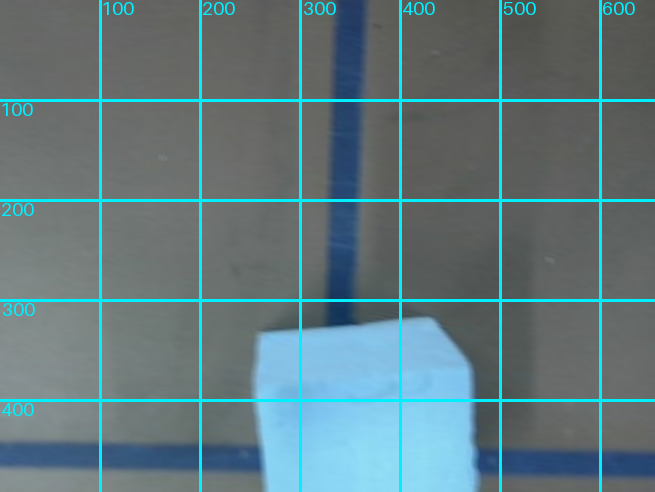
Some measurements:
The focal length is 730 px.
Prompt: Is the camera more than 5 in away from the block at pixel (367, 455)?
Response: yep

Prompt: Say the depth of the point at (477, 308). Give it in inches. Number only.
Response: 9.9

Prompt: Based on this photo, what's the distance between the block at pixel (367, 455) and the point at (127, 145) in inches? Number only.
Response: 4.9

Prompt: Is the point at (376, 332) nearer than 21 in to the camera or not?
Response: yep

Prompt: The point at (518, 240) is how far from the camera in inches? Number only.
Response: 9.8

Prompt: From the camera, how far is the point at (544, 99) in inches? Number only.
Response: 9.5

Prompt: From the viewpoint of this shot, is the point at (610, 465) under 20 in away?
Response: yep

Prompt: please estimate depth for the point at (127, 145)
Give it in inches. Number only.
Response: 9.4

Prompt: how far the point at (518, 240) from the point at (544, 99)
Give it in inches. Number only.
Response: 1.8

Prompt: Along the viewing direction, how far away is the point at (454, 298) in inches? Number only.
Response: 9.8

